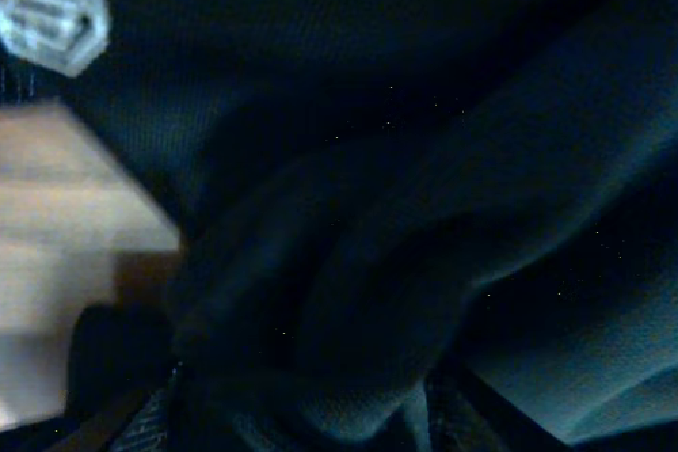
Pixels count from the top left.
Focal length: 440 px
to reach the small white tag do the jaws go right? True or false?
False
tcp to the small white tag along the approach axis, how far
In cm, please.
1.2 centimetres
